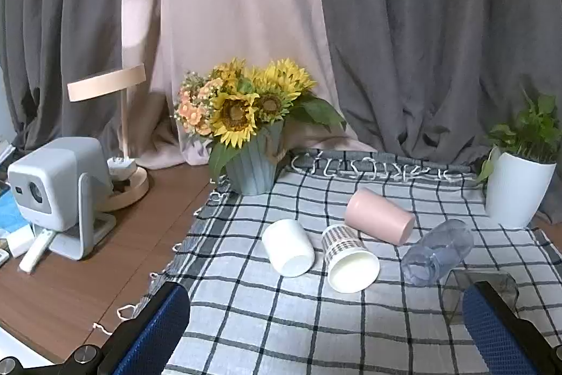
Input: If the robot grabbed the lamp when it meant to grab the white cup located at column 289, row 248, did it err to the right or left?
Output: left
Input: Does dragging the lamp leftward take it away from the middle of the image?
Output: yes
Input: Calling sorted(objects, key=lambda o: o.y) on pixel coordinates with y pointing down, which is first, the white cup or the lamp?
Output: the lamp
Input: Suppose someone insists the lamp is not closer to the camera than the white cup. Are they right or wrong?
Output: right
